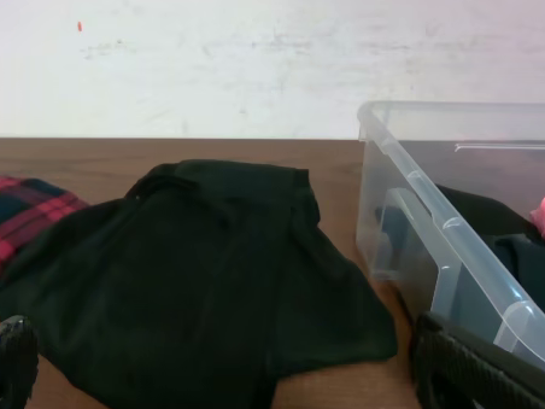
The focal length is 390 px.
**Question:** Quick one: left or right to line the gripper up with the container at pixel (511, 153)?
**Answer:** Right

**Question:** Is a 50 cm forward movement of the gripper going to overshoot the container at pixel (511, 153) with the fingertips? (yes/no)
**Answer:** Yes

